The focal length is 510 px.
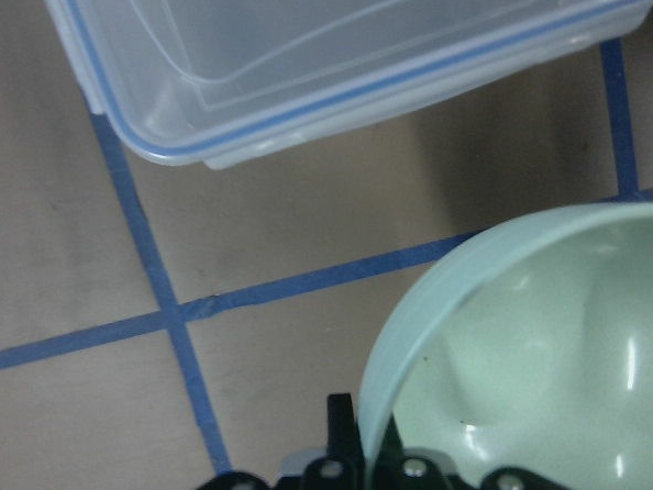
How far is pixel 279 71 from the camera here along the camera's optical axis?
23.6 cm

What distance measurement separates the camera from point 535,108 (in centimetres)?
24.5

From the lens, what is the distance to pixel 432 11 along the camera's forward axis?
0.23m

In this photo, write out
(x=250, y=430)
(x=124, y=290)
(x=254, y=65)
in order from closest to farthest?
1. (x=254, y=65)
2. (x=124, y=290)
3. (x=250, y=430)

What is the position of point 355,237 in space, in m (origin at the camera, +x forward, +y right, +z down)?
(0.257, 0.015, -0.004)

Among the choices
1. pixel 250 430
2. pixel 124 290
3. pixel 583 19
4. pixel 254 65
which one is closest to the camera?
pixel 583 19

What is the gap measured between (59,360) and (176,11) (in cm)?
18.4

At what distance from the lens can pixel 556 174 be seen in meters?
0.25

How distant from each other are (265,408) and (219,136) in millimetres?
164

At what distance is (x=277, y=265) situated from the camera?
0.26 meters

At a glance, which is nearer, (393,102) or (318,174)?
(393,102)

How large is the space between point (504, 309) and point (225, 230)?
5.55 inches

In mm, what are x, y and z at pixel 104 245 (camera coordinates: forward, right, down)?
(253, -110, 0)

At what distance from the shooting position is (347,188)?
9.87 inches

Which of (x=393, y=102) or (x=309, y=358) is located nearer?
(x=393, y=102)

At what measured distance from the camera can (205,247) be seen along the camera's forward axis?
255 millimetres

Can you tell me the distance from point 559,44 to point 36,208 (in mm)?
237

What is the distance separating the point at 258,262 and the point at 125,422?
0.12 m

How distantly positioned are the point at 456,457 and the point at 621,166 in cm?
17.0

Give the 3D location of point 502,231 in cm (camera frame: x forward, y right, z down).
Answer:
(15.4, 5.3, -0.4)

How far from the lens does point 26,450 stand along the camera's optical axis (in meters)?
0.28

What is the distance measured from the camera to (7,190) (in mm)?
245
